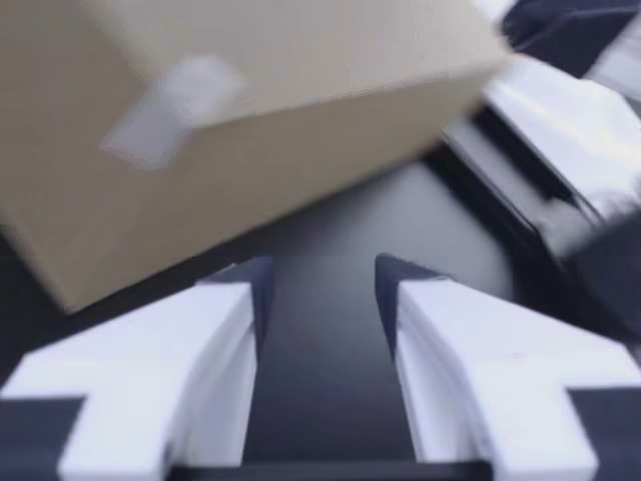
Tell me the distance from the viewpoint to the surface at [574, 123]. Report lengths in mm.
approx. 895 millimetres
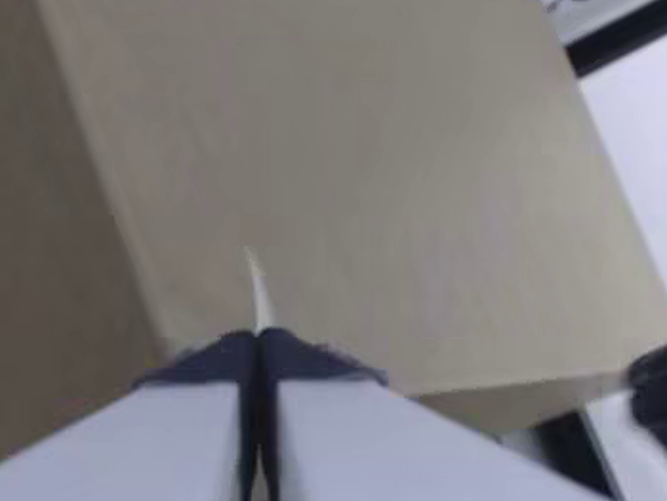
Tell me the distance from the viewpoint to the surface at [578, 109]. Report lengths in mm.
approx. 525 millimetres
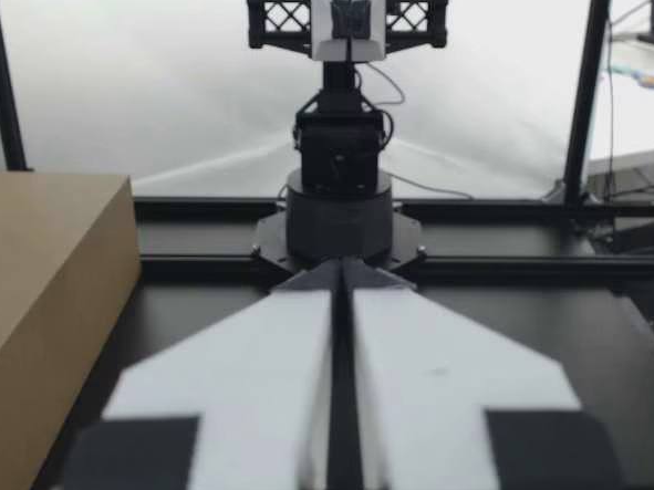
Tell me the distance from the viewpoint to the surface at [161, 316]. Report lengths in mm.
approx. 727 millimetres
